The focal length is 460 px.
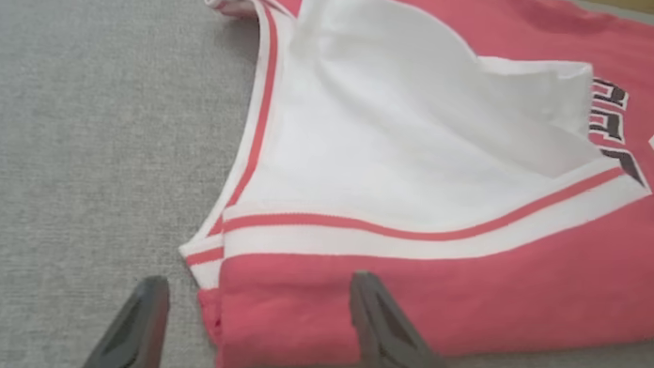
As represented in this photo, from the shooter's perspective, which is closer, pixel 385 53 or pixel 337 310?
pixel 337 310

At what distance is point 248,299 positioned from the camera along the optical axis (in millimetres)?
120

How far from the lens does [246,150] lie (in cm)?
16.7

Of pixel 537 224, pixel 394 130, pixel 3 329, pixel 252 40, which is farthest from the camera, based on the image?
pixel 252 40

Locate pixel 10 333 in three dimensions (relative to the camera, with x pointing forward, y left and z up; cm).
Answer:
(10.8, 8.5, -4.0)

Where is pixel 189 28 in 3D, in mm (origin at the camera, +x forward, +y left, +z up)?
(229, 68, 76)

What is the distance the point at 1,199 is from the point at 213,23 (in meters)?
0.140

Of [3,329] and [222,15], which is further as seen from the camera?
[222,15]

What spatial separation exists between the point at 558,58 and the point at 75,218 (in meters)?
0.261

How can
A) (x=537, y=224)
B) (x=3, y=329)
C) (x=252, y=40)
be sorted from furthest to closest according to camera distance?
(x=252, y=40) > (x=537, y=224) > (x=3, y=329)

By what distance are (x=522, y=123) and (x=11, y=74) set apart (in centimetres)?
20.2

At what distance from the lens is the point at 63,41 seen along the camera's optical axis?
0.652ft

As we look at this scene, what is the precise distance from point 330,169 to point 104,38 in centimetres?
12.6

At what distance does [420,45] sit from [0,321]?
0.176 m

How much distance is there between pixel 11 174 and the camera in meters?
0.142

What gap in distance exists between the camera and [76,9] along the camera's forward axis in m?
0.221

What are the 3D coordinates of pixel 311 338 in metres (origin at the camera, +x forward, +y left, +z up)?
(0.119, 0.004, -0.041)

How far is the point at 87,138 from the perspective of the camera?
0.161 meters

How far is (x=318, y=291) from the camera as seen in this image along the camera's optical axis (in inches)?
4.91

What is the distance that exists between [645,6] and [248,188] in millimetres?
645

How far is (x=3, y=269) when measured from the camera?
0.391 ft

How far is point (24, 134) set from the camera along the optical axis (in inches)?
6.12
